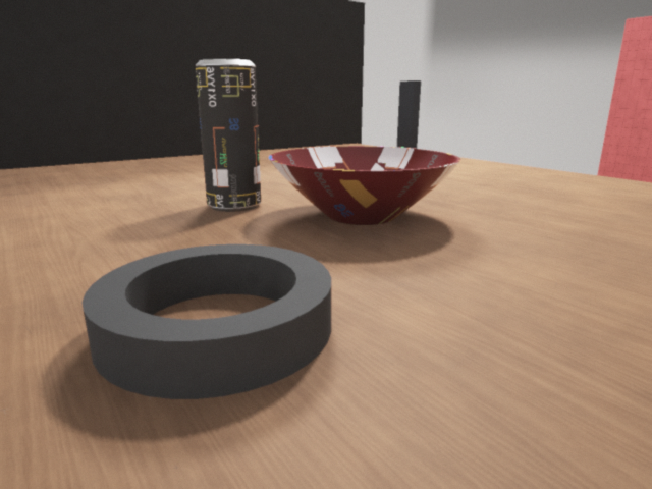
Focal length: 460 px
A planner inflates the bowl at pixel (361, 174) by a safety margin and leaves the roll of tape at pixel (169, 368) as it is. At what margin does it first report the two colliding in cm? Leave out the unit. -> 9.4
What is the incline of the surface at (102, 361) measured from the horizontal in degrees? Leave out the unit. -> 90
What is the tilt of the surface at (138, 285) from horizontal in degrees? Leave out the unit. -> 90
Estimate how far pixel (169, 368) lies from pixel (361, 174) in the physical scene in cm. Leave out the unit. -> 20.4
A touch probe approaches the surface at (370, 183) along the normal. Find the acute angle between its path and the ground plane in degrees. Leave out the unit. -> 39
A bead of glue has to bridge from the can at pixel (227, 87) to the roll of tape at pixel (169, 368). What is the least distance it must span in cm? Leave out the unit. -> 17.0
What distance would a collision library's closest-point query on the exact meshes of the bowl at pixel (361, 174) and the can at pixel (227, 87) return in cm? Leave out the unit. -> 2.1
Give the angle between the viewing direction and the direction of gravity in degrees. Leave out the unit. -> 72
